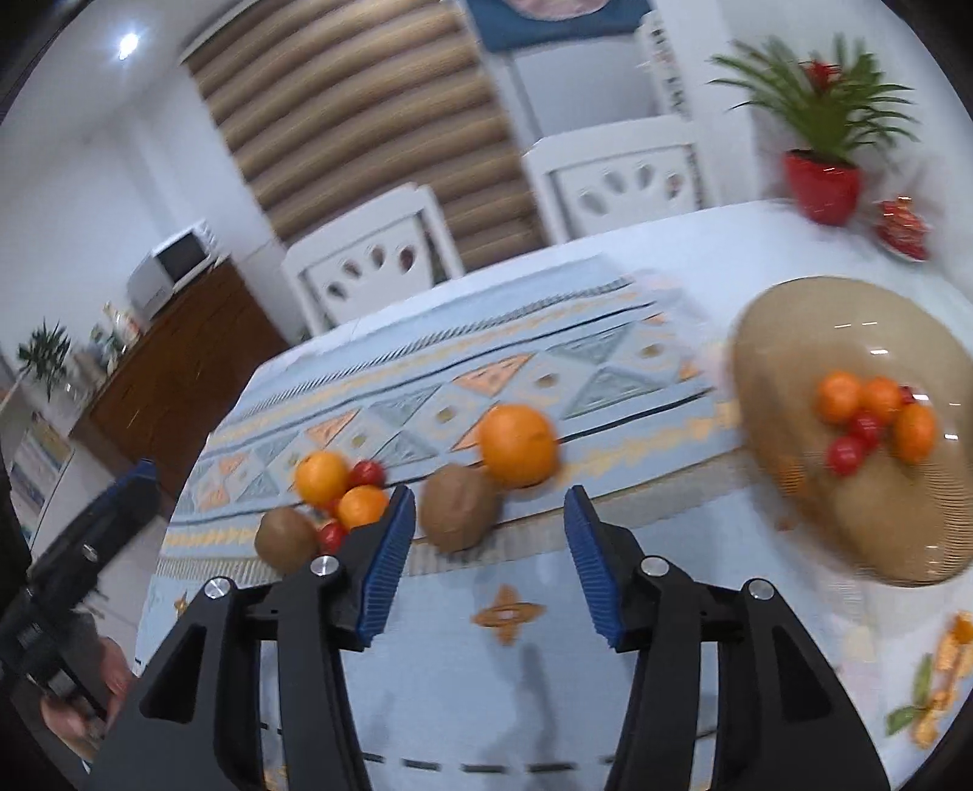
> What width must the gripper clear to close on the big orange at pixel (518, 440)?
5.2 centimeters.
> Which one is farther, camera-wise: the small red tomato at pixel (366, 473) or the wooden sideboard at pixel (170, 391)?
The wooden sideboard.
